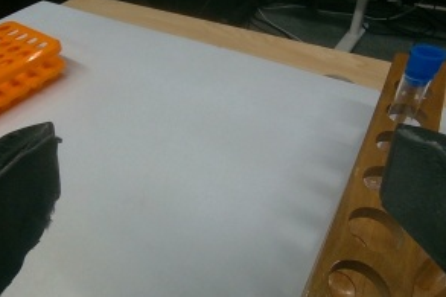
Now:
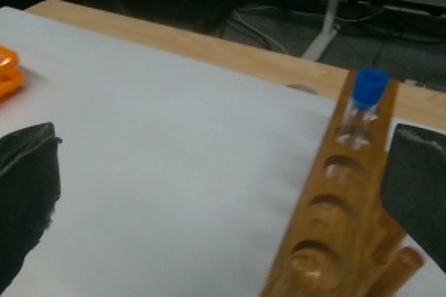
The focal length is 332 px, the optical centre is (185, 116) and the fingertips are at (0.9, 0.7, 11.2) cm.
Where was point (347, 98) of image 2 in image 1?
[400, 75]
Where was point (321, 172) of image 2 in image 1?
[372, 147]
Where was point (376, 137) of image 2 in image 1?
[428, 117]
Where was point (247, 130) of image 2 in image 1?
[285, 117]
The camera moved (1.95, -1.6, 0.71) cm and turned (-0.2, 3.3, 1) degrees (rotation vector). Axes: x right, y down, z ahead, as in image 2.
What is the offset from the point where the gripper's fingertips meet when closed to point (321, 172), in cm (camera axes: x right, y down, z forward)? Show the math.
Same point in image 1: (372, 147)
Lens distortion: small
Without the rotation = (372, 147) rotated by (0.2, -3.3, -1) degrees = (348, 142)
Parallax in y = 142 - 172 = -30 px
Pixels from centre = 142 - 116 = 26 px
Depth = (focal length · move down - pixels from centre · move ahead) / parallax = (332 · (-1.6) - 26 · 0.71) / (-30) = (-531.2 - 18.46) / (-30) = -549.66 / (-30) = 18.3 cm
Right of the camera = (x - centre x) · depth / focal length = (321 - 185) · 18.3 / 332 = 7.5 cm
Down from the camera = (y - centre y) · depth / focal length = (172 - 116) · 18.3 / 332 = 3.1 cm
From the fingertips = (right, down, depth) - fingertips = (7.5, 3.1, 18.3) - (0.9, 0.7, 11.2) = (6.6, 2.4, 7.1) cm
Between the fingers? no
